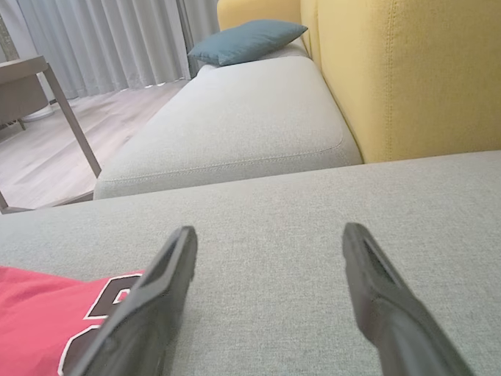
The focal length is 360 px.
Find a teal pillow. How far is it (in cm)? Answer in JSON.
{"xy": [236, 46], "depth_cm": 166.6}
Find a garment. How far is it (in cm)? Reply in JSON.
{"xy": [4, 342], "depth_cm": 26.5}
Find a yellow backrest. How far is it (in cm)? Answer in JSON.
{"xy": [445, 33], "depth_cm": 51.7}
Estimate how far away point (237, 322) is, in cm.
28.6
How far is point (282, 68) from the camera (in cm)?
134.9
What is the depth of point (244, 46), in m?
1.666
